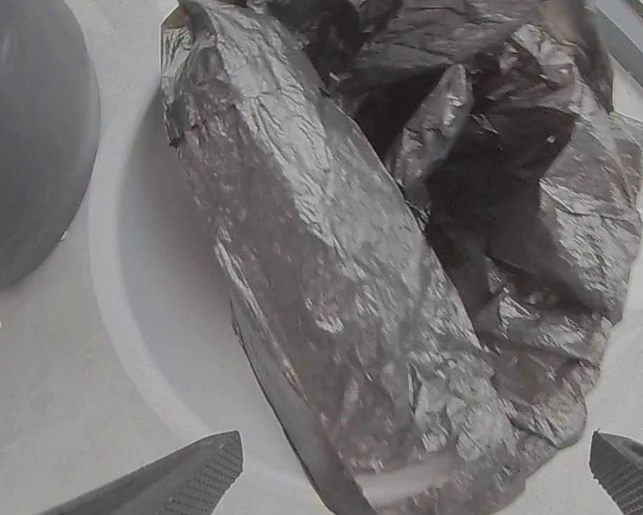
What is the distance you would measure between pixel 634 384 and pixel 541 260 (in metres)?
0.50

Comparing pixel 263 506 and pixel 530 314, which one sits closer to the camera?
pixel 530 314

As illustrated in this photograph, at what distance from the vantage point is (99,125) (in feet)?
1.11

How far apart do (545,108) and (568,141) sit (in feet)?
0.07

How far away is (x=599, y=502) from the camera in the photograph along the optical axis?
0.43 meters

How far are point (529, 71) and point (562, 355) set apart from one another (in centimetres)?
13.4

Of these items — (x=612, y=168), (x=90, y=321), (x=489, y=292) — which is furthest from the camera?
(x=90, y=321)

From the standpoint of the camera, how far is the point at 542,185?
5.75 inches

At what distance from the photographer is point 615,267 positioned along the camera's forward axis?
0.436 feet

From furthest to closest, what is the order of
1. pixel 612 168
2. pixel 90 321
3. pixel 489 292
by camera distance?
pixel 90 321 → pixel 489 292 → pixel 612 168

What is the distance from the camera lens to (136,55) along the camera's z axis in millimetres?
340

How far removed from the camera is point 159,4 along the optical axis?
1.107ft

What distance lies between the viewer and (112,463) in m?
0.35

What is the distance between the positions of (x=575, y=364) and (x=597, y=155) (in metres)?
0.10

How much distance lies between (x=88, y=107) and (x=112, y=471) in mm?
359

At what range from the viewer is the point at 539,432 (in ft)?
0.42

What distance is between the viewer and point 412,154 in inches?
5.98

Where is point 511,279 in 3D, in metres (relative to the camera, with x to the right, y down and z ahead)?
(0.101, 0.012, 0.180)

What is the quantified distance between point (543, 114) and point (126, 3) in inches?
16.46

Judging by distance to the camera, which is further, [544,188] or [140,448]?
[140,448]

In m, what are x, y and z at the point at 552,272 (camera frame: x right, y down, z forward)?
(0.108, 0.007, 0.152)

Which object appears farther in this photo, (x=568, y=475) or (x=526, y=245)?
(x=568, y=475)

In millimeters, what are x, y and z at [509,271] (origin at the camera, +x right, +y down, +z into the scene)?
(101, 8, 183)
